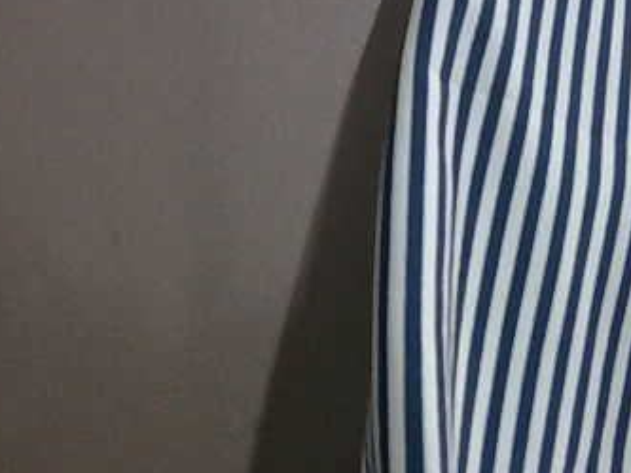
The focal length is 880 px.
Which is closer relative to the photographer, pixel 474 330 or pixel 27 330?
pixel 27 330

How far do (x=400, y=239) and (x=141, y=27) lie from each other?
64 mm

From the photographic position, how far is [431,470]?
14.7cm

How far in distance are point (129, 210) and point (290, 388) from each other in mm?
46

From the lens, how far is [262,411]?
0.172 m

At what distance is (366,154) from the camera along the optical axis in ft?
0.599

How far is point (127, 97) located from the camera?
168 mm

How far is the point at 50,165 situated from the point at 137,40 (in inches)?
1.14

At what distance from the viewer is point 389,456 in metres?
0.149

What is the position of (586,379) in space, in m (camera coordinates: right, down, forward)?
(0.060, 0.032, 0.194)

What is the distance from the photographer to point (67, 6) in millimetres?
166

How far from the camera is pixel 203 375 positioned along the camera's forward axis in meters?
0.169

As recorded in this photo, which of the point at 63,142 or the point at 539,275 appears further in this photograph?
the point at 539,275

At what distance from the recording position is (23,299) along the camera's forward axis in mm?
160

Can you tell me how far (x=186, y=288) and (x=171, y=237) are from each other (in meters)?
0.010

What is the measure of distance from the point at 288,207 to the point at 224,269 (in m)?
0.018

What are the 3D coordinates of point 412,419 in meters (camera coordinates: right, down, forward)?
(0.016, 0.031, 0.150)

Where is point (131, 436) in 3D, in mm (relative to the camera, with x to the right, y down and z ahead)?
(-33, 36, 164)

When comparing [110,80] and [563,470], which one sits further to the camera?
[563,470]

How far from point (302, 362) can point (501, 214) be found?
0.053m

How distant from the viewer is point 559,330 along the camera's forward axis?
0.629 ft
